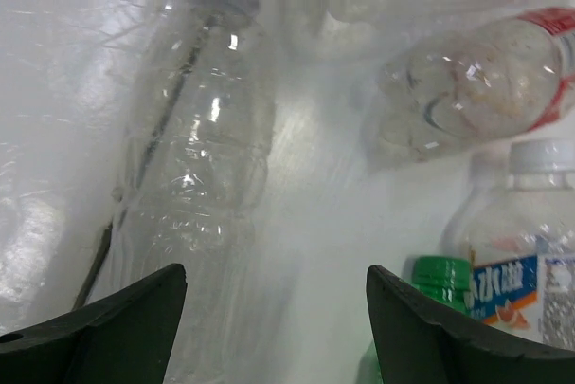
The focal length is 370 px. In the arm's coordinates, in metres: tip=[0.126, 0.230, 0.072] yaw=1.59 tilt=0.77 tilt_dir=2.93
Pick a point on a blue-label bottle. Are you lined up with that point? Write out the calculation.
Blue-label bottle: pixel (521, 284)
Where the gripper would land if lowered straight down: (254, 245)
Error right in the picture ≈ 0.133 m
Error up in the picture ≈ -0.018 m
Picture right, in the arm's axes = (cos(yaw), sin(yaw)) = (cos(1.59), sin(1.59)) = (-0.019, 1.000)
Picture up, in the arm's axes = (-sin(yaw), cos(yaw)) = (-1.000, -0.019)
Move = error right * picture right + error up * picture up = 0.133 * (-0.019, 1.000) + (-0.018) * (-1.000, -0.019) = (0.015, 0.133) m
New position = tip + move = (0.126, 0.230) + (0.015, 0.133) = (0.141, 0.363) m
Distance to move = sqrt(0.015^2 + 0.133^2) = 0.134 m
Lined up (within 0.02 m)? 0.134 >= 0.02, so no
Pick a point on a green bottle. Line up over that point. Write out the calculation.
Green bottle: pixel (440, 277)
Where the gripper would land if lowered straight down: (254, 245)
Error right in the picture ≈ 0.104 m
Error up in the picture ≈ -0.019 m
Picture right, in the arm's axes = (cos(yaw), sin(yaw)) = (cos(1.59), sin(1.59)) = (-0.019, 1.000)
Picture up, in the arm's axes = (-sin(yaw), cos(yaw)) = (-1.000, -0.019)
Move = error right * picture right + error up * picture up = 0.104 * (-0.019, 1.000) + (-0.019) * (-1.000, -0.019) = (0.017, 0.104) m
New position = tip + move = (0.126, 0.230) + (0.017, 0.104) = (0.143, 0.334) m
Distance to move = sqrt(0.017^2 + 0.104^2) = 0.105 m
Lined up to begin with (within 0.02 m)? 0.105 >= 0.02, so no
